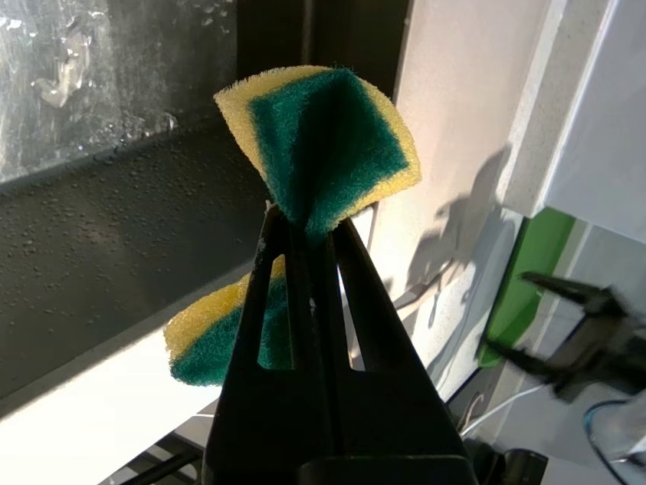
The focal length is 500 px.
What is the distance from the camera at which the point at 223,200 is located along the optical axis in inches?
16.71

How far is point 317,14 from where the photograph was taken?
559 mm

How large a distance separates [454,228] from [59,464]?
475 millimetres

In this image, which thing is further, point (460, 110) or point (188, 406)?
point (460, 110)

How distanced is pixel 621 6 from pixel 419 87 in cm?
30.6

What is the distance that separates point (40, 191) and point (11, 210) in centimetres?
3.1

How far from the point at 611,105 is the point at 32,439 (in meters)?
0.655

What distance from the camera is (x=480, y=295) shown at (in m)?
0.824

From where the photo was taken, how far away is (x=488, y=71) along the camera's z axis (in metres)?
0.493

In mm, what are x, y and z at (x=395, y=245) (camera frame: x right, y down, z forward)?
(70, 3, 511)

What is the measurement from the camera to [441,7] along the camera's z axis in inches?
15.20

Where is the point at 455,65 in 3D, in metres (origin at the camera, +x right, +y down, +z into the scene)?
(0.112, -0.151, 0.441)

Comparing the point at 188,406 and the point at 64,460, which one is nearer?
the point at 64,460

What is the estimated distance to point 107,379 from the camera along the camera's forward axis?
0.921 ft

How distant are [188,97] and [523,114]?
389 millimetres

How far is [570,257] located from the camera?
44.19 inches

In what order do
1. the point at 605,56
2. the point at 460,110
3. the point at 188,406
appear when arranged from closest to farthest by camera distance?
1. the point at 188,406
2. the point at 460,110
3. the point at 605,56

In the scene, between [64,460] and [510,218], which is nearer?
[64,460]

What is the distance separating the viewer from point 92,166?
42.9cm

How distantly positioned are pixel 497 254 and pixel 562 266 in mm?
425

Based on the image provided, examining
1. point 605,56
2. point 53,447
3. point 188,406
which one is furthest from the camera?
point 605,56

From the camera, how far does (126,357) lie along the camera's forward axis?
28.5 cm

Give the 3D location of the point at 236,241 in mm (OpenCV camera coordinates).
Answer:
(-69, -1, 389)
